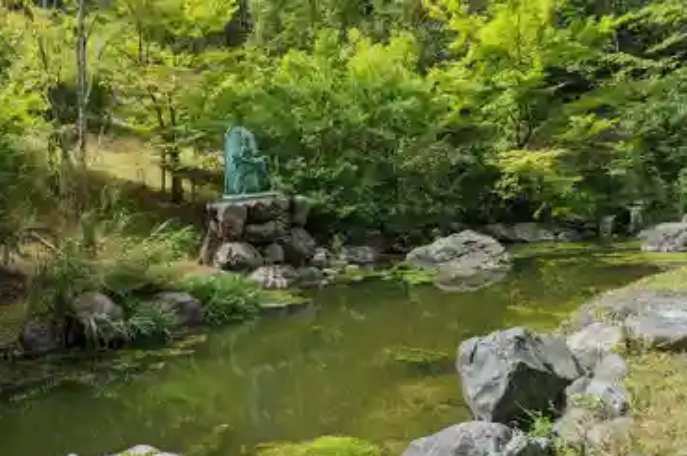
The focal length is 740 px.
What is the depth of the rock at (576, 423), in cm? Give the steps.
Edge pixels: (559, 440), (590, 409)
Physical span ≈ 23.9 cm
Span in the image = √((590 - 559)² + (440 - 409)²) = 44 px
Distance = focal length × physical span / span in the image = 740 × 23.9 / 44 = 402.0 cm
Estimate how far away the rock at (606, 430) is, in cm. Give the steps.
Edge pixels: (585, 437), (632, 425)
Physical span ≈ 23.9 cm
Span in the image = √((632 - 585)² + (437 - 425)²) = 49 px
Distance = focal length × physical span / span in the image = 740 × 23.9 / 49 = 360.9 cm
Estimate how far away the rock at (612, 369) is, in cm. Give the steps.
Edge pixels: (593, 369), (628, 369)
Physical span ≈ 21.9 cm
Span in the image = 628 - 593 = 35 px
Distance = focal length × physical span / span in the image = 740 × 21.9 / 35 = 463.0 cm
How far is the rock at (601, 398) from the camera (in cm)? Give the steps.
Edge pixels: (566, 393), (629, 403)
Physical span ≈ 35.1 cm
Span in the image = √((629 - 566)² + (403 - 393)²) = 64 px
Distance = focal length × physical span / span in the image = 740 × 35.1 / 64 = 405.8 cm
